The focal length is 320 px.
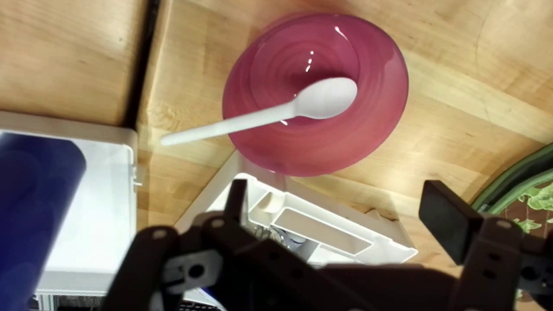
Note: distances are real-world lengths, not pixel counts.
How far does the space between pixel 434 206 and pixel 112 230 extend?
0.31m

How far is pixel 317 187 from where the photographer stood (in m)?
0.31

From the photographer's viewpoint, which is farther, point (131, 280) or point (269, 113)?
point (269, 113)

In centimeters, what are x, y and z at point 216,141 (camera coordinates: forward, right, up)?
(26.9, -5.1, 1.2)

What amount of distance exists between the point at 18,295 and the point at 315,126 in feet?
0.72

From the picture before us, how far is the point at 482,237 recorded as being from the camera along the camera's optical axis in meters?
0.10

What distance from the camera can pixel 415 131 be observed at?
0.28 meters

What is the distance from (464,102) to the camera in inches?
10.42

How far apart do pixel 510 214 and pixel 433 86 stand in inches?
7.22

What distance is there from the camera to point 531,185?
11.87 inches

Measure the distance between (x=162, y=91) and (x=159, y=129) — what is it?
3.5 cm

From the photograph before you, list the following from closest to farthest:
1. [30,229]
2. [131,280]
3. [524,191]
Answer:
[131,280]
[30,229]
[524,191]

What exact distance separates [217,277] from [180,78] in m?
0.16

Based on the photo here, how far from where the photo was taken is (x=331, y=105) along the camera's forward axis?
0.24 m

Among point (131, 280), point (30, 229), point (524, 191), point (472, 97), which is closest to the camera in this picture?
point (131, 280)

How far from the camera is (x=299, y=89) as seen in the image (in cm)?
24.0

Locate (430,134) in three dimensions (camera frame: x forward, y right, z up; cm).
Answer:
(28.3, 13.7, 1.9)

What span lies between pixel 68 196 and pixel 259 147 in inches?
5.71

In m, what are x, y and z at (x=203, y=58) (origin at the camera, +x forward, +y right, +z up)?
(0.222, -0.051, 0.068)

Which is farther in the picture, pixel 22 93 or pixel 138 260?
pixel 22 93

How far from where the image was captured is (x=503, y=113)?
27.5 cm

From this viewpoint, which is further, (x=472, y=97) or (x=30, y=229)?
(x=472, y=97)

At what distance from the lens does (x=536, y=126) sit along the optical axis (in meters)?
0.29
